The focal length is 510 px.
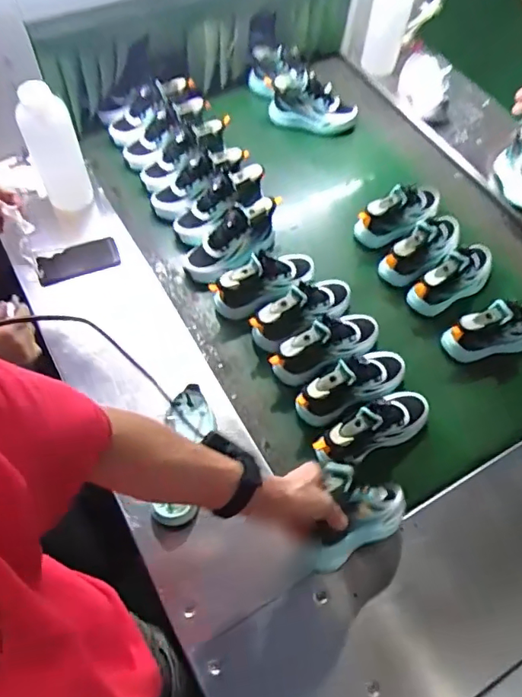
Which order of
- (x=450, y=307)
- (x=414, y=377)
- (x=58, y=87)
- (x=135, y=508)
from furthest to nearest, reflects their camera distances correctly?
(x=58, y=87) > (x=450, y=307) > (x=414, y=377) > (x=135, y=508)

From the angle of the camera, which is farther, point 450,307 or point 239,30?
point 239,30

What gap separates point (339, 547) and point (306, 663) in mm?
195

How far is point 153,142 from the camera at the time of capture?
1.196m

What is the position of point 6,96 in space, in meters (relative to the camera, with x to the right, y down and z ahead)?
(-0.544, -0.538, 1.109)

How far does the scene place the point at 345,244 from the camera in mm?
1460

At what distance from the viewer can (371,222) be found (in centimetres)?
109.4

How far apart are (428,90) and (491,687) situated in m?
1.266

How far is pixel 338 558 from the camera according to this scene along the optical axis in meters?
0.654

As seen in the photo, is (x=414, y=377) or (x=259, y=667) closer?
(x=259, y=667)

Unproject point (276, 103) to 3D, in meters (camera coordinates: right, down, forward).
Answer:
(0.039, -0.607, 1.294)

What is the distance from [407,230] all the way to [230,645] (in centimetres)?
84.2

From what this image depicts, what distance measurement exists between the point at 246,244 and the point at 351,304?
24.8 centimetres

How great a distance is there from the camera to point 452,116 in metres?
1.299

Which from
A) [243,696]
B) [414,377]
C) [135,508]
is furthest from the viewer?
[414,377]

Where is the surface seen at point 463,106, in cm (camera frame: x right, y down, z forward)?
(49.9, -59.6, 128.9)

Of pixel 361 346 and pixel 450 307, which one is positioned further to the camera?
pixel 450 307

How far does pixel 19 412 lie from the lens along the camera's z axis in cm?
28.5

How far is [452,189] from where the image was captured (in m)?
1.214

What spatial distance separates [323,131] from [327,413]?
78.2 cm

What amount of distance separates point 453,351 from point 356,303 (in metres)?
0.214

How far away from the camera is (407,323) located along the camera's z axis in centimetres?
104.9

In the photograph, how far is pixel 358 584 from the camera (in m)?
0.752
